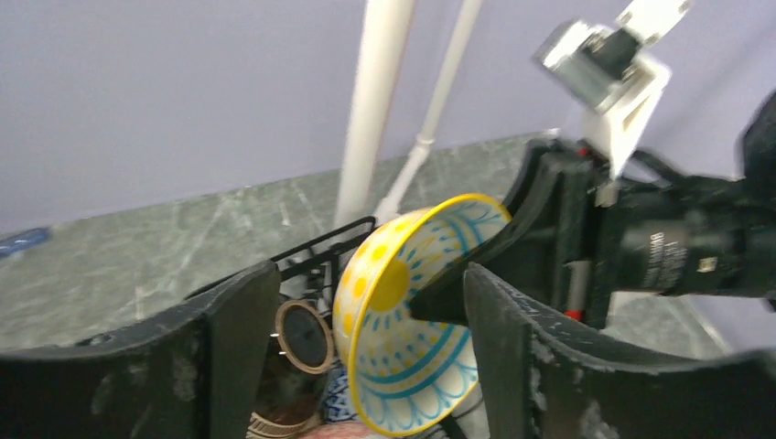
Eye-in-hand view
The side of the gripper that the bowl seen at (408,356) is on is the right.
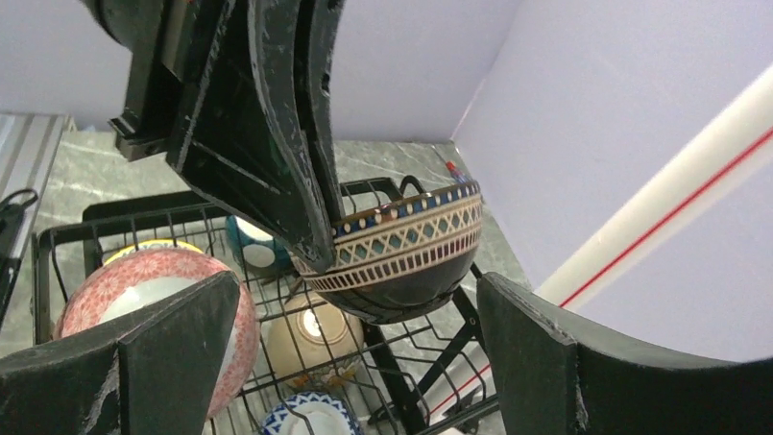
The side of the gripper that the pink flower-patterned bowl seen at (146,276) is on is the left.
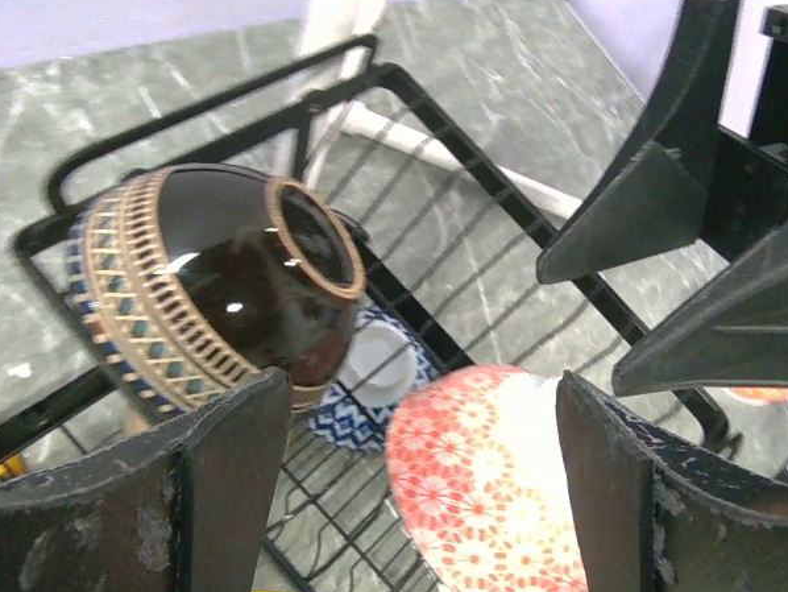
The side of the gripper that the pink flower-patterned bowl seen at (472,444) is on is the right.
